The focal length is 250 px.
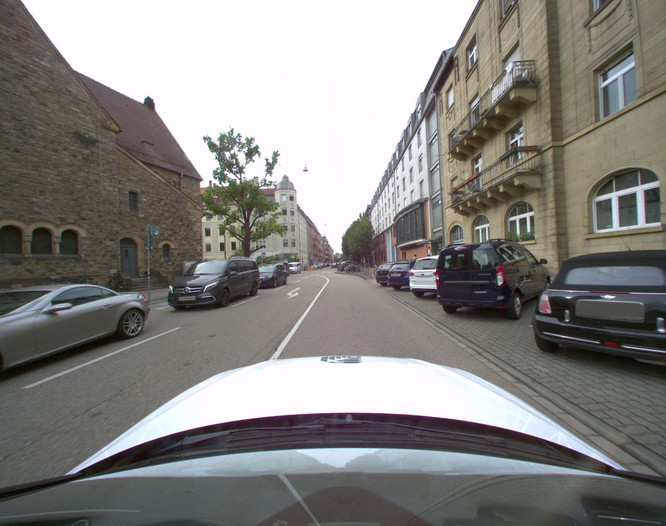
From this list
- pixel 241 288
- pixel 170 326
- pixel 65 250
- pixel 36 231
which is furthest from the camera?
pixel 65 250

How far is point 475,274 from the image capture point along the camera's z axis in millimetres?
5622

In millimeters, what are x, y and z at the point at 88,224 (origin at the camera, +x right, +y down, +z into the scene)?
(-15048, -2213, 15073)

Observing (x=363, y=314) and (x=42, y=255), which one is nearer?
(x=363, y=314)

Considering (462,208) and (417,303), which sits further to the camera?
(462,208)

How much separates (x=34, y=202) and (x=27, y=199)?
11.1 inches

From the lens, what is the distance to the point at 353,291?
1275 centimetres

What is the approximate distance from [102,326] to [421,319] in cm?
699

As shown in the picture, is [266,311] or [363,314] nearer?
[363,314]

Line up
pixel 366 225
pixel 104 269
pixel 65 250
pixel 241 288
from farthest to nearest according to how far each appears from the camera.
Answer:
pixel 366 225 → pixel 104 269 → pixel 65 250 → pixel 241 288

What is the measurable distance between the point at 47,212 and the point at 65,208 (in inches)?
32.0

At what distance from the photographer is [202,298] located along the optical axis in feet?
28.2

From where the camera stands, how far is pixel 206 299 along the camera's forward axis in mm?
8396

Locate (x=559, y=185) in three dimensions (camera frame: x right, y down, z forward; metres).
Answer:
(8.75, -2.95, 9.82)

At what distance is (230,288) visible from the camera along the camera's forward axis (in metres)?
9.93

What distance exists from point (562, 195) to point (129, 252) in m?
25.3

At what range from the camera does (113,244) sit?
16120mm

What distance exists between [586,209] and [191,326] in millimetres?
13409

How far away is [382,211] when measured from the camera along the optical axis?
52.9 meters

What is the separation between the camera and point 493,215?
1385cm

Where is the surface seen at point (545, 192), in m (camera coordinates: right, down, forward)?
(8.55, -2.81, 10.27)

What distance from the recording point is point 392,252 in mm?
49995

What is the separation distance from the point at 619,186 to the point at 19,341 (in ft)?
53.7
